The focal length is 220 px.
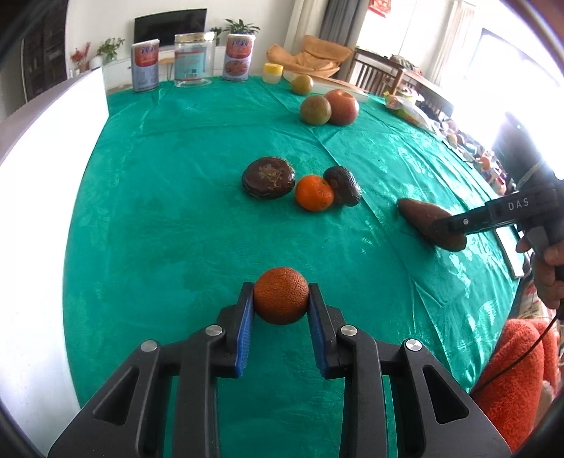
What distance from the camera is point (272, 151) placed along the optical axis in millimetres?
237

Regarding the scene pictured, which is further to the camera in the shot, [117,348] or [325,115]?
[325,115]

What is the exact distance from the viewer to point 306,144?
0.261 m

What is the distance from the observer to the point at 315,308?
94 millimetres

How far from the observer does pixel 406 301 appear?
5.91 inches

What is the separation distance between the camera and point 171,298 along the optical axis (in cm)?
12.1

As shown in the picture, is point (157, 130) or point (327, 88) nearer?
point (157, 130)

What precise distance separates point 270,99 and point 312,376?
1.373 ft

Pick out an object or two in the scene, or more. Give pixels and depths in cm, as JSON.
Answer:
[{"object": "apple", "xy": [342, 102], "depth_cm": 29.3}, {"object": "small rough orange", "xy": [281, 295], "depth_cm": 10.3}, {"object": "green fruit", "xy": [315, 110], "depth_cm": 28.0}, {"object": "dark flat fruit", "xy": [268, 178], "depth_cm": 17.4}, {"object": "avocado", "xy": [343, 185], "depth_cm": 17.7}, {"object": "desk", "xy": [176, 218], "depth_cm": 15.8}]

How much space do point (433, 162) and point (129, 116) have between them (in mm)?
566

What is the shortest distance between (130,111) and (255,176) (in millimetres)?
303

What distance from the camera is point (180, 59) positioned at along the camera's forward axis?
0.994ft

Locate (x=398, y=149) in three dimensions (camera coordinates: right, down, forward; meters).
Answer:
(0.215, -0.151, 0.332)

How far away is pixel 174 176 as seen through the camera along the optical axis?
186mm

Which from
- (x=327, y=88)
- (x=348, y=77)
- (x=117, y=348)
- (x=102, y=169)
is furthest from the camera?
(x=348, y=77)

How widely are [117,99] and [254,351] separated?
51.9 cm

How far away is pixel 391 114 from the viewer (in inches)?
19.64

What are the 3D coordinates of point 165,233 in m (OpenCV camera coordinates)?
(-0.086, 0.000, 0.148)
